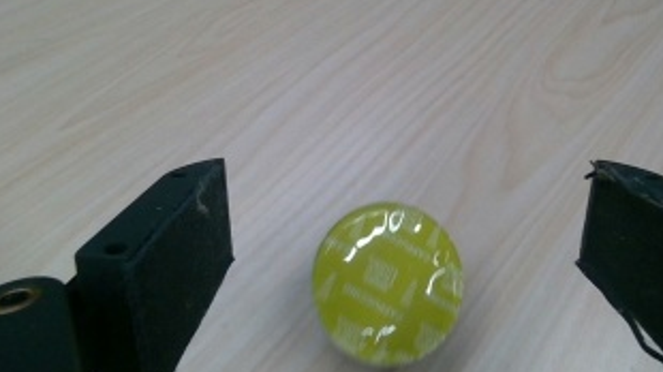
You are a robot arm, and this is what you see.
From where this photo was taken, how far away is the yellow-green foil capsule in centimetres? 14.6
Let's figure out how wide the yellow-green foil capsule is. Use centimetres. 4.9
